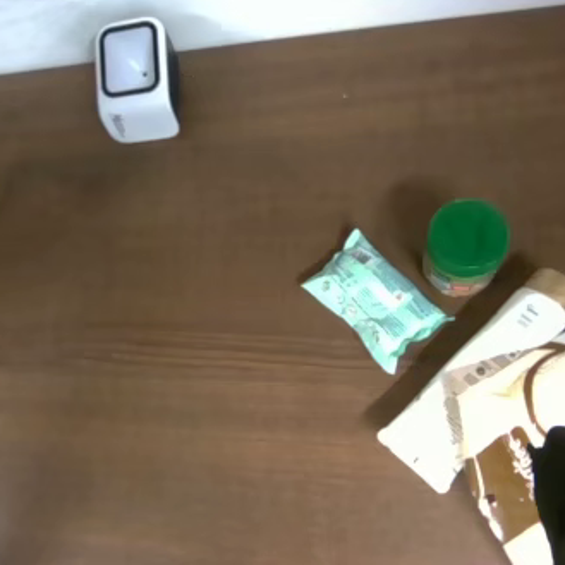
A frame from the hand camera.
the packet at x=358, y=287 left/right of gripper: right
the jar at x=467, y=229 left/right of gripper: right
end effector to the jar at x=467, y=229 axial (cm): 37.1
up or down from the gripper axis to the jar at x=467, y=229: down
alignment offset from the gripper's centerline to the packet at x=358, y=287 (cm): 10.5 to the right and 17.6 down
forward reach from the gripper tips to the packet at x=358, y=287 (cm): 39.4
